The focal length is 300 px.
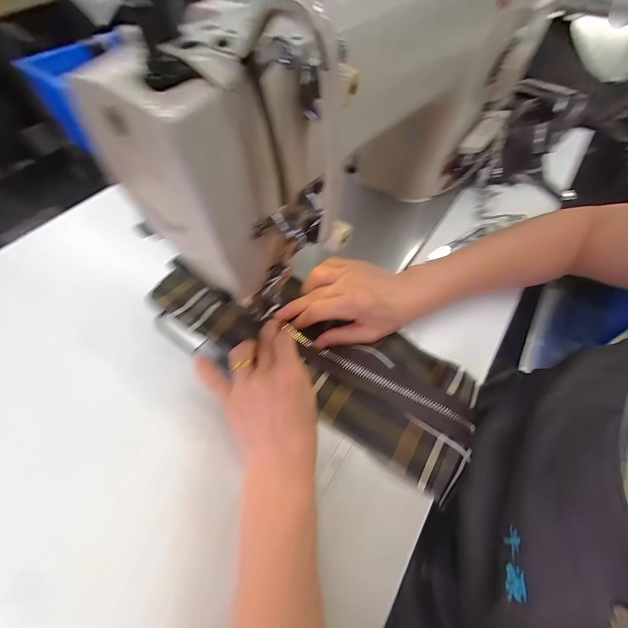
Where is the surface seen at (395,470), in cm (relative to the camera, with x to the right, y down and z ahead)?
(6.4, 12.4, 23.4)

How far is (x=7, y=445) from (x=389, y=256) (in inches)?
19.43

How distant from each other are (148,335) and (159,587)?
0.199 m

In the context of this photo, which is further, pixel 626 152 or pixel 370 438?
pixel 626 152

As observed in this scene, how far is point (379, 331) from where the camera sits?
0.281 metres

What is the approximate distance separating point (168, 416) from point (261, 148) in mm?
231

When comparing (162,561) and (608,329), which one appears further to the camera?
(608,329)

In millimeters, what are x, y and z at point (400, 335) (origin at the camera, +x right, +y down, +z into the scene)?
(87, 21, 297)

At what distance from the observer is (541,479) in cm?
18.7

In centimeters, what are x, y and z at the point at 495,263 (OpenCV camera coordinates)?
(18.9, -5.3, 31.0)

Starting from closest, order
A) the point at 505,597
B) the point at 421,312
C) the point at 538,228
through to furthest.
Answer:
the point at 505,597
the point at 421,312
the point at 538,228

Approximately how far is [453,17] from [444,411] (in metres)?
0.377

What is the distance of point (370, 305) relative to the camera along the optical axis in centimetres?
26.1

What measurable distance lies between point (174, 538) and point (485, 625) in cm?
21.7

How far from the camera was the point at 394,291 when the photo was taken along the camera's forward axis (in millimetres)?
278

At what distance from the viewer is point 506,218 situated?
392 mm

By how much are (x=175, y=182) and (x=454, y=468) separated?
0.278 metres

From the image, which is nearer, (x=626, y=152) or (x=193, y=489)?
(x=193, y=489)

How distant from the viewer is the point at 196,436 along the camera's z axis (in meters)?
0.248

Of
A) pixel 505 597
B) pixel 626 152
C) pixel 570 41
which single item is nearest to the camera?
pixel 505 597

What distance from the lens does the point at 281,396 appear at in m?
0.214

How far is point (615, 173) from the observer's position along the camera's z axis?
2.009 feet

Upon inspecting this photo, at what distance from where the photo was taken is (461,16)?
0.306 metres
